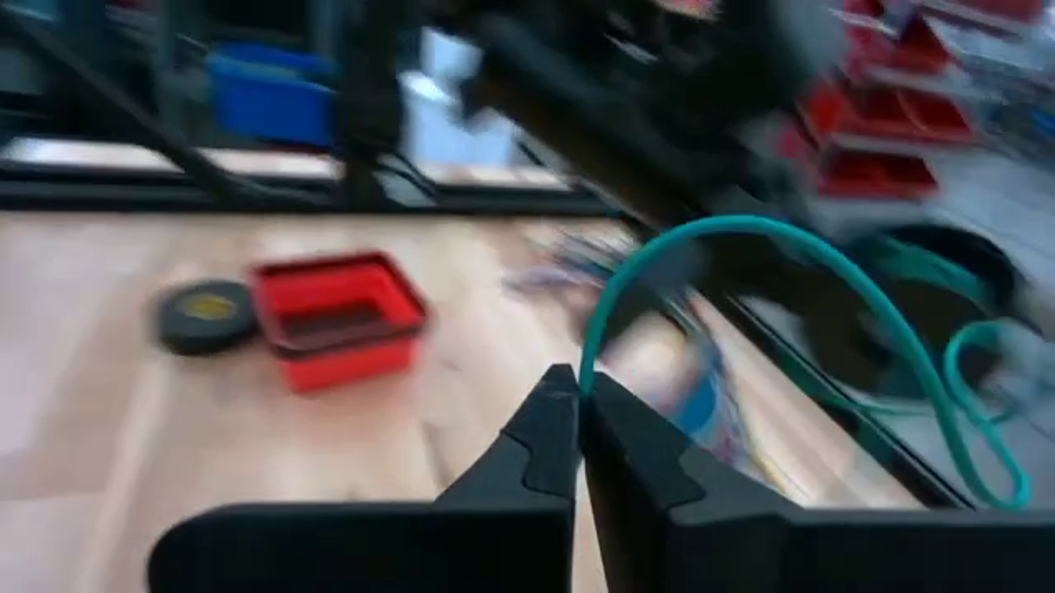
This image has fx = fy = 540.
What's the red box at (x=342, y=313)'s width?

I'd estimate 11.7cm.

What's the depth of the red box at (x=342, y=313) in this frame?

The depth is 45.8cm.

